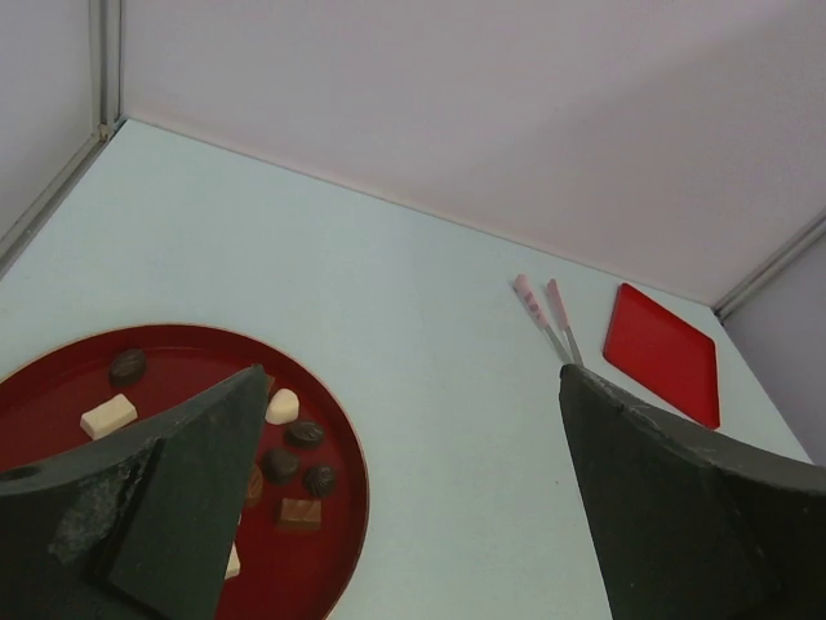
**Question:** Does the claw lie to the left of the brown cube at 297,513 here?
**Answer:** no

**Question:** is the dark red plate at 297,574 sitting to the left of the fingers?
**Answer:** yes

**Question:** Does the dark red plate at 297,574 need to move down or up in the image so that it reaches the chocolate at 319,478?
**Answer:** up

